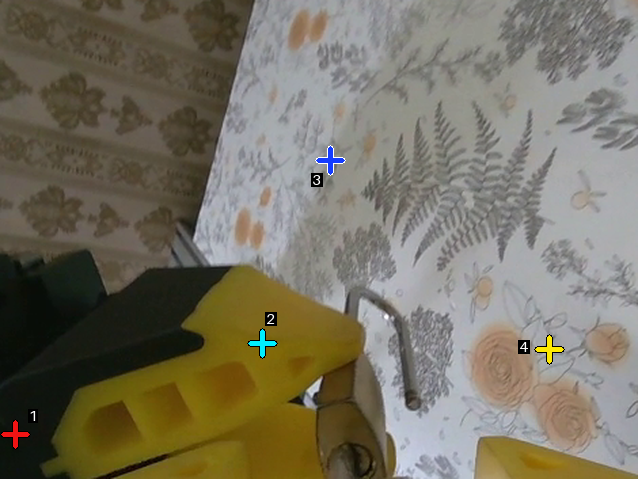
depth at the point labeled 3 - 43 cm.
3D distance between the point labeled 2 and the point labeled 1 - 5 cm.
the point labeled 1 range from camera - 10 cm.
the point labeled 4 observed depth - 24 cm.
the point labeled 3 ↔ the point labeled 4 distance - 25 cm.
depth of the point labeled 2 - 11 cm.
